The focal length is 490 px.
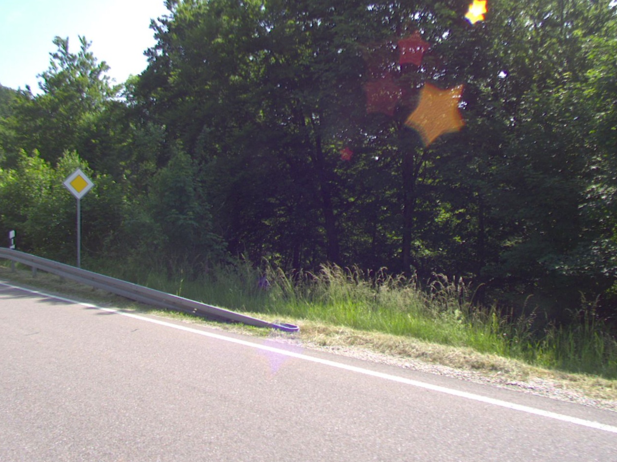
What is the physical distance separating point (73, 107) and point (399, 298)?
4971cm

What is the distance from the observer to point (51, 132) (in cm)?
5092

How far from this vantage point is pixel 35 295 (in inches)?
413

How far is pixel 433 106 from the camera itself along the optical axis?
15492mm

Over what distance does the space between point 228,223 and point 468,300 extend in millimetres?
12500

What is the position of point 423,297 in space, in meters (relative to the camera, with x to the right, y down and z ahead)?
(4.02, 2.24, 17.30)

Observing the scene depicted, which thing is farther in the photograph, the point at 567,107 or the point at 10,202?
the point at 10,202

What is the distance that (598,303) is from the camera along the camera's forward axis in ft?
44.8

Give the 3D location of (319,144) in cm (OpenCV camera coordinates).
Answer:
(51, -418, 2420)

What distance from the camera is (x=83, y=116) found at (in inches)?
2037

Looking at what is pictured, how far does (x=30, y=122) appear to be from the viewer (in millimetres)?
55586

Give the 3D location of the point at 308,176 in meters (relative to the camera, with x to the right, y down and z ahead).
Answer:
(0.00, -2.30, 21.07)

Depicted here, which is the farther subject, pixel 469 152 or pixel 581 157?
pixel 469 152

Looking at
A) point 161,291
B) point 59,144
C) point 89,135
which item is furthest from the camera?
point 59,144

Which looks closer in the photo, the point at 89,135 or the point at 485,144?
the point at 485,144

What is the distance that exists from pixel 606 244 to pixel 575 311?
2.55 meters

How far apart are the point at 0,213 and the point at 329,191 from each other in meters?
15.6

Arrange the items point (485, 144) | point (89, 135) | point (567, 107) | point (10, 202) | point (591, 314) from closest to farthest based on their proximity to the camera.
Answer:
point (567, 107)
point (591, 314)
point (485, 144)
point (10, 202)
point (89, 135)

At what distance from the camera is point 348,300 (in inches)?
1038

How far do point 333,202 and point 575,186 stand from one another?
51.6 feet

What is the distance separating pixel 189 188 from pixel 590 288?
1133cm

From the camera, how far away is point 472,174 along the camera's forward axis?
15.0 m

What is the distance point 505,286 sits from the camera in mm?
18578
